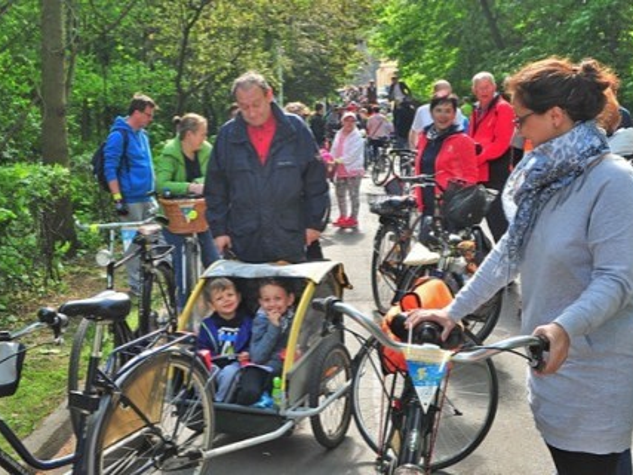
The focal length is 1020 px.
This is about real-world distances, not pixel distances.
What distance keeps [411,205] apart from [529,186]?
624 cm

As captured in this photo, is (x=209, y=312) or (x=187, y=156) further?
(x=187, y=156)

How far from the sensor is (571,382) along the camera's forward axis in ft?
10.7

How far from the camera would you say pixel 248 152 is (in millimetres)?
6790

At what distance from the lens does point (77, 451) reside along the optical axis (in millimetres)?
4095

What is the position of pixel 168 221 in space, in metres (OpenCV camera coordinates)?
(-1.14, -0.12, 7.85)

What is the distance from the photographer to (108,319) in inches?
167

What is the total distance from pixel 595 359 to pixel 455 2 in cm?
2474

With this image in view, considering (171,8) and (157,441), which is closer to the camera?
(157,441)

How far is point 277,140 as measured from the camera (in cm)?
676

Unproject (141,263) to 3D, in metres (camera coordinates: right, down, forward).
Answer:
(-1.24, 0.18, 7.19)

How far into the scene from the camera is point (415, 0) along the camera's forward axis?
28120 mm

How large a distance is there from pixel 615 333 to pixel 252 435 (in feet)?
8.49

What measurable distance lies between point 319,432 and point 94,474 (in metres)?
1.84

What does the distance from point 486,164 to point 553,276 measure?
638cm

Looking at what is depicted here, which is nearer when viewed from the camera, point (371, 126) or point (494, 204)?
point (494, 204)

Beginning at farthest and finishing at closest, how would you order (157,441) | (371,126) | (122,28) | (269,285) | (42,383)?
(371,126), (122,28), (42,383), (269,285), (157,441)

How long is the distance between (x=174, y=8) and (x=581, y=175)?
1853cm

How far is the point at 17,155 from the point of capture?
16.0 m

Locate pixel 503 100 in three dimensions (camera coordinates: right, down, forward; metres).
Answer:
(1.75, -1.29, 9.73)

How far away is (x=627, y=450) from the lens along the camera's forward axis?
11.5ft

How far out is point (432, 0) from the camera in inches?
1081

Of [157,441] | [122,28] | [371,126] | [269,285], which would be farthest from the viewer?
[371,126]
